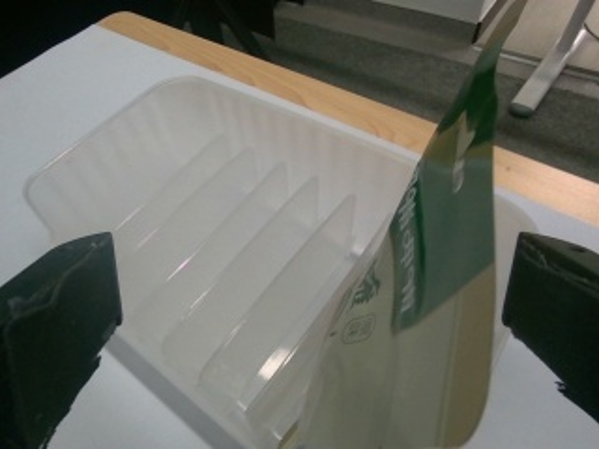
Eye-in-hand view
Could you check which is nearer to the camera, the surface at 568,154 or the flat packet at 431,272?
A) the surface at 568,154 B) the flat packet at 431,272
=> B
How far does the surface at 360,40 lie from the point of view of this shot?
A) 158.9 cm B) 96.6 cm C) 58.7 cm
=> A
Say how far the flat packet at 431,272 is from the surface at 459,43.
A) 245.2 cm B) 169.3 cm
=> B
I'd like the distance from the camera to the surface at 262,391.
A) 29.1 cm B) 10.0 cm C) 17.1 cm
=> C
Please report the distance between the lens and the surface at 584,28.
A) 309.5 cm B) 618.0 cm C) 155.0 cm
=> C
